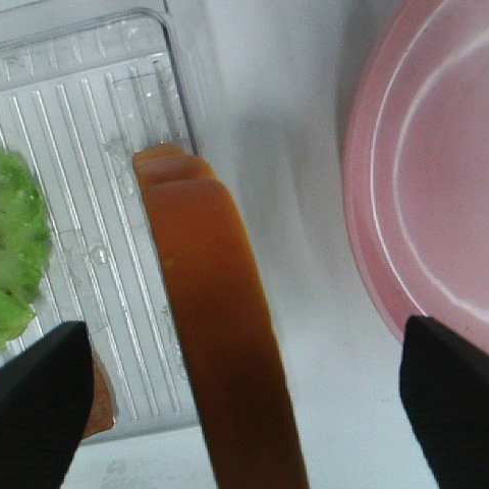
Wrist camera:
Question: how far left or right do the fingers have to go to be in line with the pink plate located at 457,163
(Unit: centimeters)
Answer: 9.1 centimeters right.

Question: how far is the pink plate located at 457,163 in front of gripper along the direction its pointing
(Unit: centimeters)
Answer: 10.4 centimeters.

